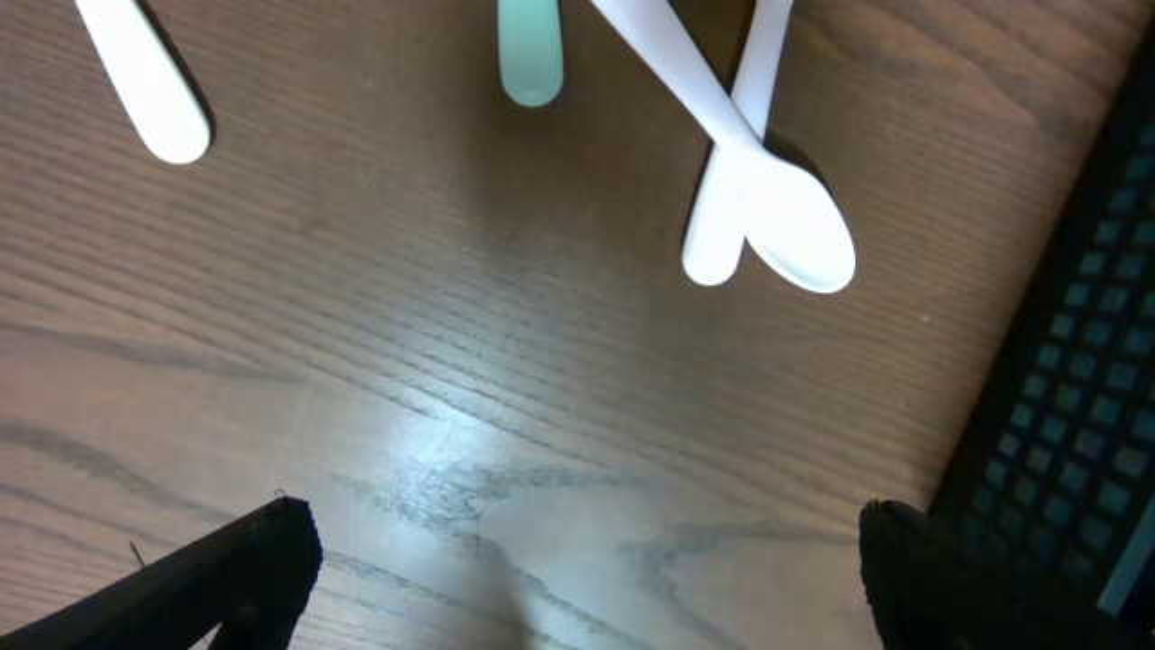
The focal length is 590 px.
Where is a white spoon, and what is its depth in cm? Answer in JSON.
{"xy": [796, 232], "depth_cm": 21.6}
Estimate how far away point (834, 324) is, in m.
0.236
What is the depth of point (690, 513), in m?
0.247
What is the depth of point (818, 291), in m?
0.232
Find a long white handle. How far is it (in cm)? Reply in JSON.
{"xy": [157, 100], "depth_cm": 20.1}
